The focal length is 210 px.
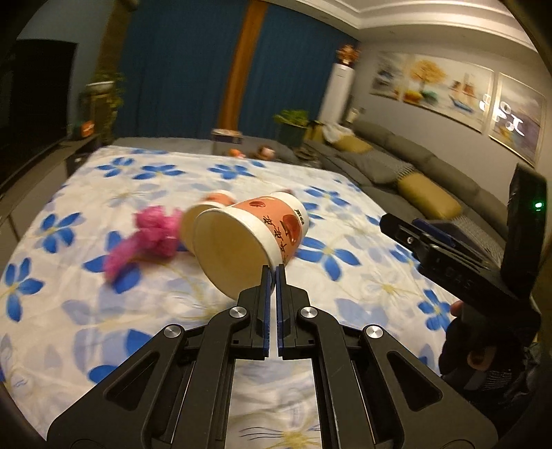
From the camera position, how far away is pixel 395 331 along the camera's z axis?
0.664 ft

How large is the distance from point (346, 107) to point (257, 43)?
1798 millimetres

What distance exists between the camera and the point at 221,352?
0.058 metres

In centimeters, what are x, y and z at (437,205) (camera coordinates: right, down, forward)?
(134.7, -11.8, 133.6)

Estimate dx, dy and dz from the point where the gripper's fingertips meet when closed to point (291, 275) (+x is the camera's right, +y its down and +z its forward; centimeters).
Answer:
(2.2, 3.4, 12.1)

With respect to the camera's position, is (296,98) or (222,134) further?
(296,98)

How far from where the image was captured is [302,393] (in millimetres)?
132

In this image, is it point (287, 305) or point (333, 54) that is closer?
point (287, 305)

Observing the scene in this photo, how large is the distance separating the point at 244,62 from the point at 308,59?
1025 mm

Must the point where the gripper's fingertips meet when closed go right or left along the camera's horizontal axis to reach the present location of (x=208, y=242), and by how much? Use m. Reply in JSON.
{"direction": "left", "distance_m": 0.047}

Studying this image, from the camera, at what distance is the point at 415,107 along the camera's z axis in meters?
1.843

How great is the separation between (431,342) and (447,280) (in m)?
0.201

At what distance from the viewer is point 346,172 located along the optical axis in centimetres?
178.0

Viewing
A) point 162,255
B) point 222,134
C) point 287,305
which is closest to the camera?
point 287,305

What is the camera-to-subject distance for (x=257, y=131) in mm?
3102

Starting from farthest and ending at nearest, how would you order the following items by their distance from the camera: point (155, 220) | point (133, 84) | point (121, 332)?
point (133, 84)
point (155, 220)
point (121, 332)

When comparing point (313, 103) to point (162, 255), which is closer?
point (162, 255)

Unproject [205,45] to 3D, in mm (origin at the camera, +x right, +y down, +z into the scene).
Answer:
(-936, -2411, 2047)

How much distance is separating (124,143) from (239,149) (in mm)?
2003

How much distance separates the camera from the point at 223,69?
236.3 cm

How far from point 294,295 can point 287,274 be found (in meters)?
0.160

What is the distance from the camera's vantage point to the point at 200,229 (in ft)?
0.458

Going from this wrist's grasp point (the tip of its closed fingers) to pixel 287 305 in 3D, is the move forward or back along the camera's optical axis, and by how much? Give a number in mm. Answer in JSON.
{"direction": "back", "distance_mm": 44}

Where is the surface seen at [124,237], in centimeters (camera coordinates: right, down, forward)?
(-19.5, 2.3, 22.5)

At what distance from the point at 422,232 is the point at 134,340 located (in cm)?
25.1

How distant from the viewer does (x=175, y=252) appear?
0.233 metres

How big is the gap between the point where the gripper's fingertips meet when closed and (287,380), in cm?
10.4
